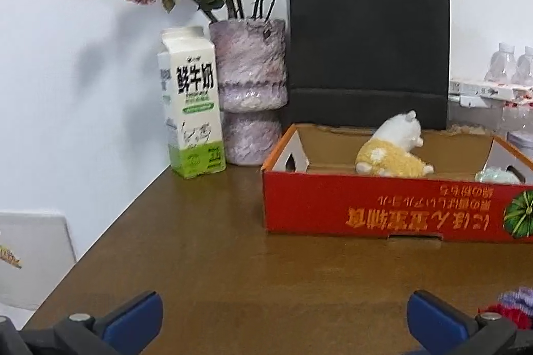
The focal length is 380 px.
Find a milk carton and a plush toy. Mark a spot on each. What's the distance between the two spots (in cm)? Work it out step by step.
Milk carton: at (185, 57), depth: about 52.4 cm
Plush toy: at (385, 155), depth: about 48.6 cm
Gap across the image: about 31.5 cm
Depth gap = 52.4 - 48.6 = 3.8 cm
Total distance = sqrt(gap across the image^2 + depth gap^2) = sqrt(31.5^2 + 3.8^2) = 31.7 cm
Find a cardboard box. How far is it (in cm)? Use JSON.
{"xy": [314, 192], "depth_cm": 38.4}
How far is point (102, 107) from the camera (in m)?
0.73
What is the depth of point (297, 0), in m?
0.53
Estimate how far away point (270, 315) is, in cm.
29.1
